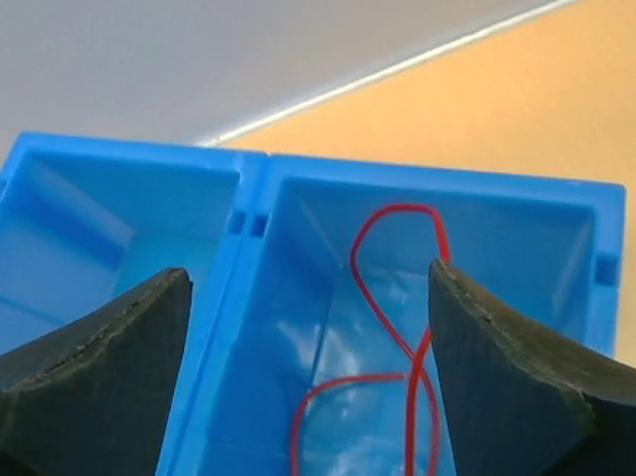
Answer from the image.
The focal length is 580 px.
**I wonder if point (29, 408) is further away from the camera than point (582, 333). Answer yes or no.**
no

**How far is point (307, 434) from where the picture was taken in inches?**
12.6 inches

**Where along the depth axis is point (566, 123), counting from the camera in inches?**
14.1 inches

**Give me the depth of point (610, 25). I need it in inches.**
15.0 inches

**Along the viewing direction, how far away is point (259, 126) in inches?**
16.5 inches

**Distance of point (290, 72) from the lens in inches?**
15.5 inches

